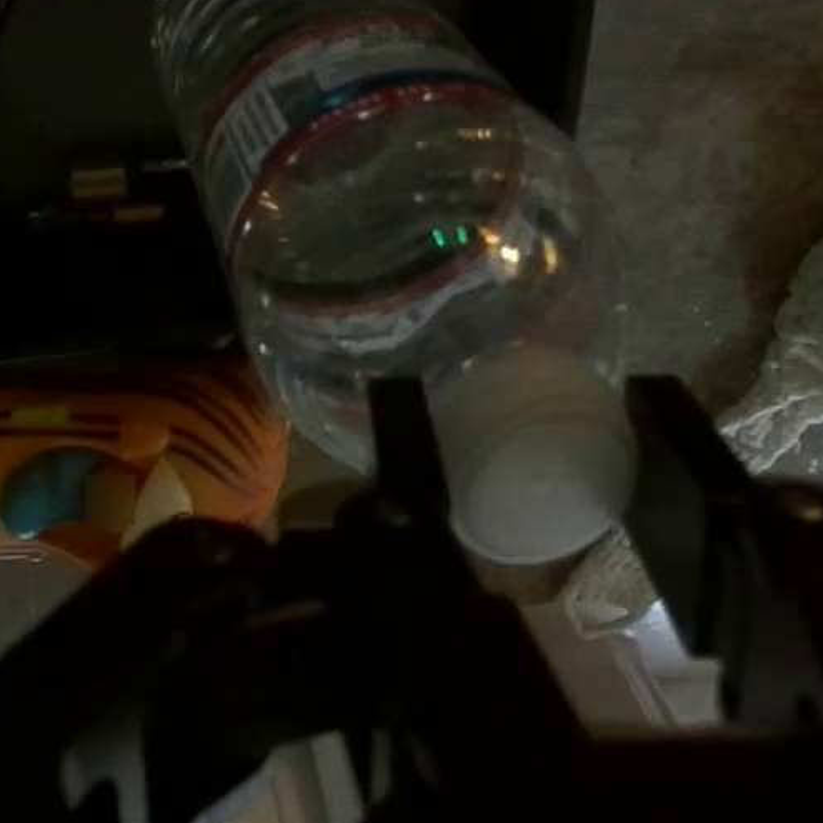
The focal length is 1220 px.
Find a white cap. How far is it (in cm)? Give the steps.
Position in the image: (538, 443)
Endpoints: (519, 348), (556, 558)
Size in pixels = sqrt((556 - 519)**2 + (558 - 348)**2) = 213 px
True size ~ 2.9 cm
Depth = focal length * true size / size in pixels = 1220 * 2.9 / 213 = 16.6 cm
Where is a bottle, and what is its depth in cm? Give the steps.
Position in the image: (405, 207)
Endpoints: (232, 287), (588, 175)
Size in pixels = sqrt((588 - 232)**2 + (287 - 175)**2) = 373 px
True size ~ 6.1 cm
Depth = focal length * true size / size in pixels = 1220 * 6.1 / 373 = 20.0 cm
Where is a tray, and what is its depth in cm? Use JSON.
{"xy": [94, 290], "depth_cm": 33.3}
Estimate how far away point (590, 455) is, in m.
0.160
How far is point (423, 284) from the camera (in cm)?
18.3
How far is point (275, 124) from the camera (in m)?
0.207
